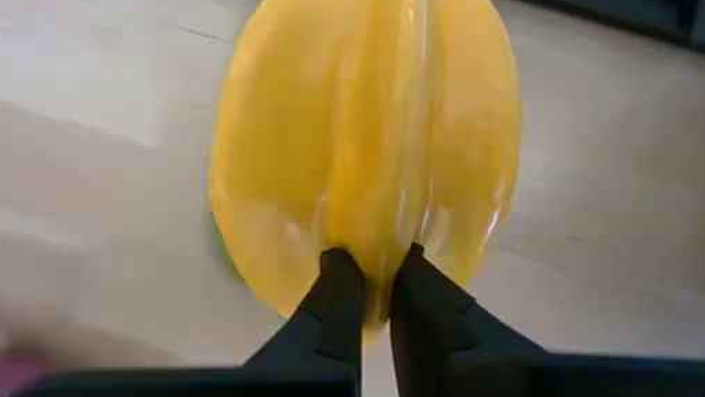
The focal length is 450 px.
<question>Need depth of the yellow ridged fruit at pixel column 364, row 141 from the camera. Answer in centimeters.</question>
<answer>The camera is 9.6 centimeters from the yellow ridged fruit at pixel column 364, row 141.</answer>
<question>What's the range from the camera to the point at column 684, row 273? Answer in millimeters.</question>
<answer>About 200 millimeters.</answer>
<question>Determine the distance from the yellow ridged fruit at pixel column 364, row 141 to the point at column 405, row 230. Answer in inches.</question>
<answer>The distance is about 0.8 inches.</answer>
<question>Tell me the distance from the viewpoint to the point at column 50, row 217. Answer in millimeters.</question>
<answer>195 millimeters, roughly.</answer>
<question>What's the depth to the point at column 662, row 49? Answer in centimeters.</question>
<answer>18.5 centimeters, roughly.</answer>
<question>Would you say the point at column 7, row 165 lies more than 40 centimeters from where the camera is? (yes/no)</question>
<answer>No</answer>
